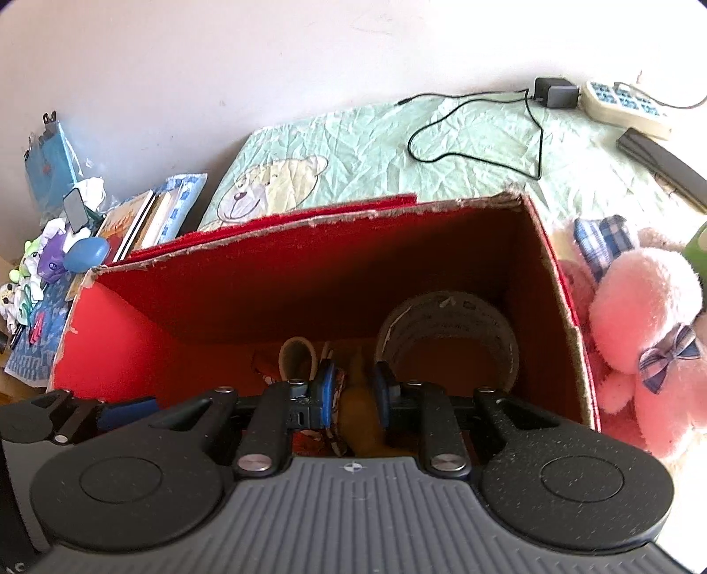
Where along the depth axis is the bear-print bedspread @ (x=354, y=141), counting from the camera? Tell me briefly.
It's about 423 millimeters away.
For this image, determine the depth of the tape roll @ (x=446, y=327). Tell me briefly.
Approximately 214 millimeters.
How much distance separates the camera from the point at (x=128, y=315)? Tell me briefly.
It's about 225 millimeters away.
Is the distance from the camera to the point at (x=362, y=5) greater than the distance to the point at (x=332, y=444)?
Yes.
